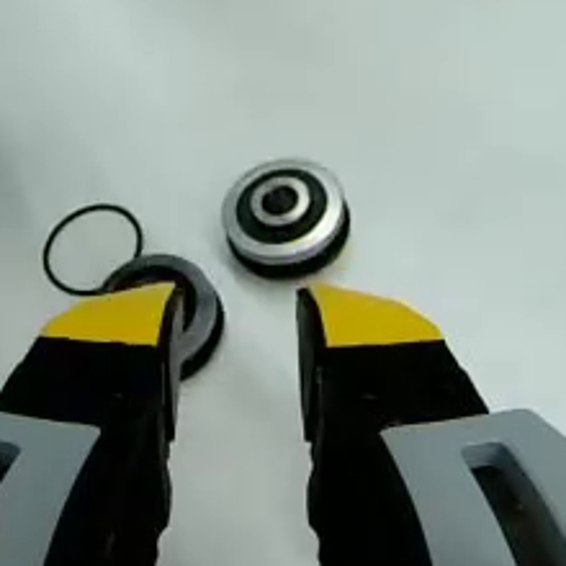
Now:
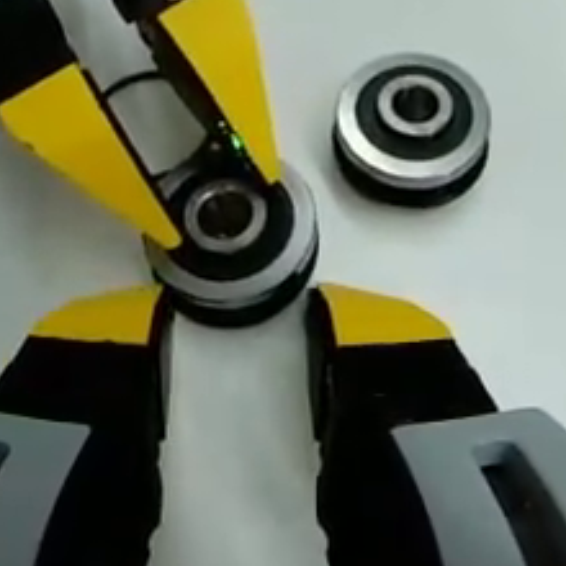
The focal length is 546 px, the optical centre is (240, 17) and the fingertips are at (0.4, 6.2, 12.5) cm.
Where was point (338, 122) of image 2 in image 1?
[225, 224]
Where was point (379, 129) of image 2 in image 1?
[256, 226]
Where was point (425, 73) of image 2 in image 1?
[288, 174]
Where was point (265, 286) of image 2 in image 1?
[186, 349]
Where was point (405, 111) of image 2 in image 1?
[274, 208]
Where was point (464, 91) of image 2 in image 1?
[319, 181]
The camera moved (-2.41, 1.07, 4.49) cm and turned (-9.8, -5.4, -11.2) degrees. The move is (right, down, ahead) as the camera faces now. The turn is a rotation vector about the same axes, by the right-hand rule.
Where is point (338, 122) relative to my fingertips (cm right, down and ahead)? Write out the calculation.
Same point in image 1: (225, 224)
Lens distortion: small
Without the rotation = (225, 224) rotated by (9.8, 5.4, 11.2) degrees = (247, 122)
Disparity in x = 247 − 338 = -91 px
Pixels from centre = 247 − 240 = 7 px
Depth = (focal length × move right − pixels from centre × move ahead) / disparity = (546 × (-2.41) − 7 × 4.49) / (-91) = (-1315.86 − 31.43) / (-91) = -1347.29 / (-91) = 14.8 cm
Right of the camera = (x − centre x) × depth / focal length = (338 − 240) × 14.8 / 546 = 2.7 cm
Down from the camera = (y − centre y) × depth / focal length = (122 − 17) × 14.8 / 546 = 2.8 cm
Offset = (right, down, depth) − fingertips = (2.7, 2.8, 14.8) − (0.4, 6.2, 12.5) = (2.3, -3.4, 2.3) cm
Between the fingers? no
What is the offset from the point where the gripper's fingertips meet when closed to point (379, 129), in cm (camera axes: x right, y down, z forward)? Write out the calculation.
Same point in image 1: (256, 226)
Lens distortion: too large to triangulate
Estimated depth ≈ 13.3 cm
Right of the camera = (x − centre x) × depth / focal length = (379 − 240) × 13.3 / 546 = 3.4 cm
Down from the camera = (y − centre y) × depth / focal length = (129 − 17) × 13.3 / 546 = 2.7 cm
Offset = (right, down, depth) − fingertips = (3.4, 2.7, 13.3) − (0.4, 6.2, 12.5) = (3.0, -3.5, 0.8) cm
Between the fingers? no
